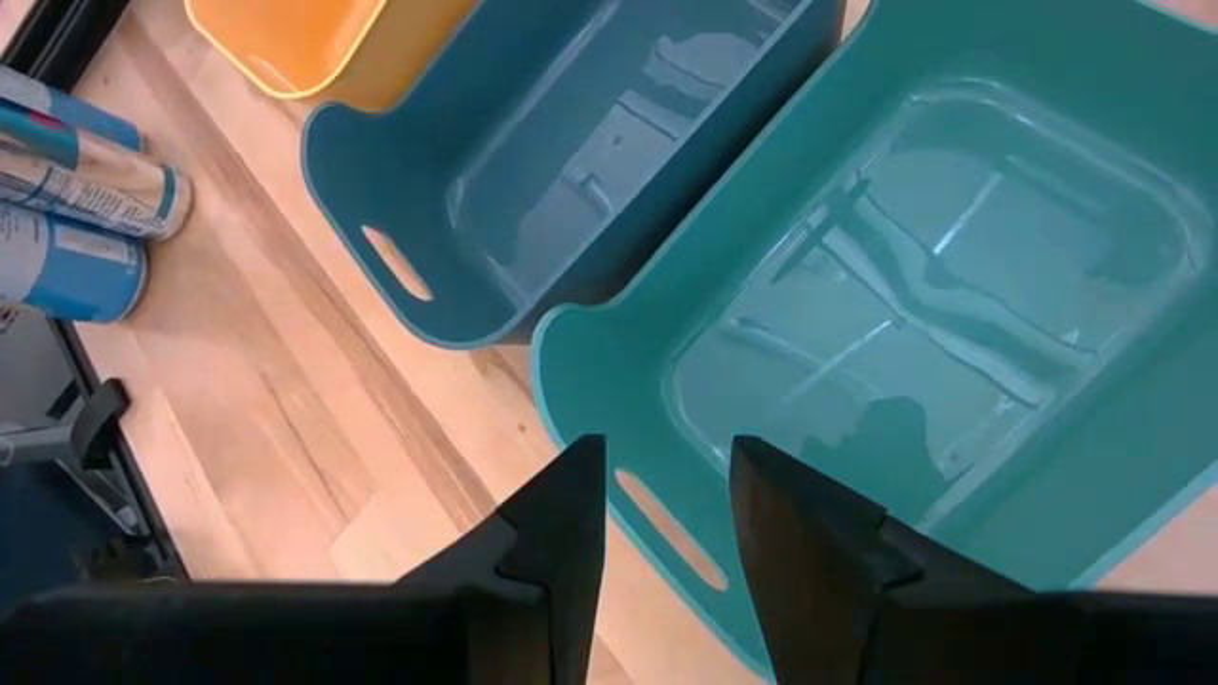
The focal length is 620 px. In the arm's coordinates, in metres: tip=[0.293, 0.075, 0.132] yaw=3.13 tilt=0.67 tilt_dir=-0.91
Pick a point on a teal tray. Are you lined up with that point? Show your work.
Teal tray: at (920, 305)
Going straight down, the gripper lands at: (801, 446)
Error right in the image ≈ 0.043 m
Error up in the image ≈ 0.051 m
Image right, in the arm's axes = (cos(yaw), sin(yaw)) = (cos(3.13), sin(3.13)) = (-1.000, 0.012)
Image up, in the arm's axes = (-sin(yaw), cos(yaw)) = (-0.012, -1.000)
Move = error right * image right + error up * image up = 0.043 * (-1.000, 0.012) + 0.051 * (-0.012, -1.000) = (-0.044, -0.050) m
Goal = tip + move = (0.293, 0.075) + (-0.044, -0.050) = (0.249, 0.025) m
Length of the move = sqrt((-0.044)^2 + (-0.050)^2) = 0.067 m
Lined up (within 0.02 m)? 0.067 >= 0.02, so no
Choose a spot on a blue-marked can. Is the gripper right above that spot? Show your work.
Blue-marked can: at (73, 267)
Going straight down, the gripper lands at: (801, 446)
Error right in the image ≈ -0.411 m
Error up in the image ≈ 0.103 m
Image right, in the arm's axes = (cos(yaw), sin(yaw)) = (cos(3.13), sin(3.13)) = (-1.000, 0.012)
Image up, in the arm's axes = (-sin(yaw), cos(yaw)) = (-0.012, -1.000)
Move = error right * image right + error up * image up = -0.411 * (-1.000, 0.012) + 0.103 * (-0.012, -1.000) = (0.410, -0.108) m
Goal = tip + move = (0.293, 0.075) + (0.410, -0.108) = (0.703, -0.033) m
Length of the move = sqrt(0.410^2 + (-0.108)^2) = 0.424 m
Lined up (within 0.02 m)? 0.424 >= 0.02, so no
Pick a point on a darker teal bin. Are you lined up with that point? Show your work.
Darker teal bin: at (590, 103)
Going straight down, the gripper lands at: (801, 446)
Error right in the image ≈ -0.090 m
Error up in the image ≈ 0.160 m
Image right, in the arm's axes = (cos(yaw), sin(yaw)) = (cos(3.13), sin(3.13)) = (-1.000, 0.012)
Image up, in the arm's axes = (-sin(yaw), cos(yaw)) = (-0.012, -1.000)
Move = error right * image right + error up * image up = -0.090 * (-1.000, 0.012) + 0.160 * (-0.012, -1.000) = (0.088, -0.161) m
Goal = tip + move = (0.293, 0.075) + (0.088, -0.161) = (0.381, -0.086) m
Length of the move = sqrt(0.088^2 + (-0.161)^2) = 0.183 m
Lined up (within 0.02 m)? 0.183 >= 0.02, so no
